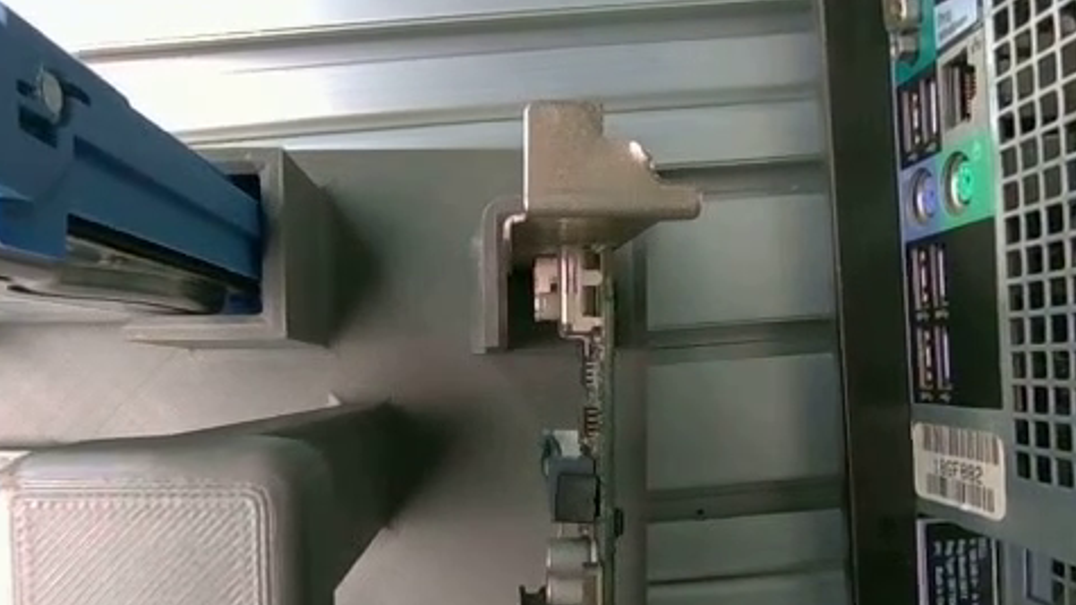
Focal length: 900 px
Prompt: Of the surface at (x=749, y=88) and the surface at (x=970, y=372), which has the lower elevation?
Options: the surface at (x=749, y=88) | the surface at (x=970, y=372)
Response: the surface at (x=749, y=88)

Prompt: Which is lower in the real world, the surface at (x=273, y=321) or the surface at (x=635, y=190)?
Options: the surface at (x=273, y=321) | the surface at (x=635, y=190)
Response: the surface at (x=273, y=321)

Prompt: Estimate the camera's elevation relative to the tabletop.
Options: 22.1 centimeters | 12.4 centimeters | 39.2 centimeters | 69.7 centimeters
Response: 22.1 centimeters

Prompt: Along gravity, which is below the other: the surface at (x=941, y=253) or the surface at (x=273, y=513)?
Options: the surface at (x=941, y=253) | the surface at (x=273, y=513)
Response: the surface at (x=941, y=253)

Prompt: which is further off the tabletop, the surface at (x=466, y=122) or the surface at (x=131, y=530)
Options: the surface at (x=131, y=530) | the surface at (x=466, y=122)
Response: the surface at (x=131, y=530)

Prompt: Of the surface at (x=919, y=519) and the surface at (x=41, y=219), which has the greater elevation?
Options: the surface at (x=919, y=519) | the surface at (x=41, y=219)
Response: the surface at (x=41, y=219)

